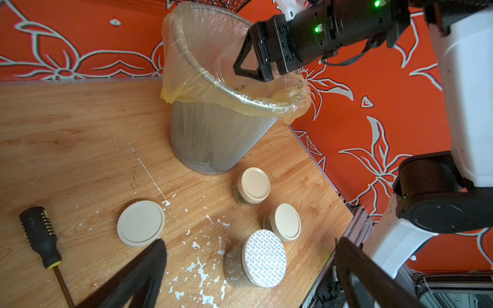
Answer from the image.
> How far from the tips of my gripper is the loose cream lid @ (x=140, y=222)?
Approximately 330 millimeters.
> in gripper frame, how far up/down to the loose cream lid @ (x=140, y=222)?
182 millimeters down.
